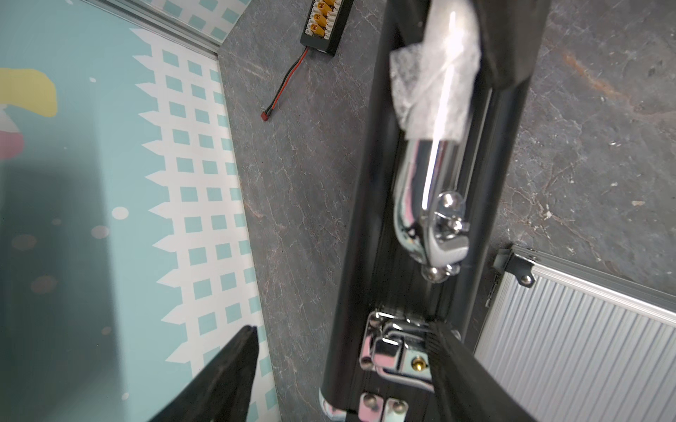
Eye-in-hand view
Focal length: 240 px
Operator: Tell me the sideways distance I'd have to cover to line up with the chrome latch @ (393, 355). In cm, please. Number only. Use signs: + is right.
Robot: +2.1
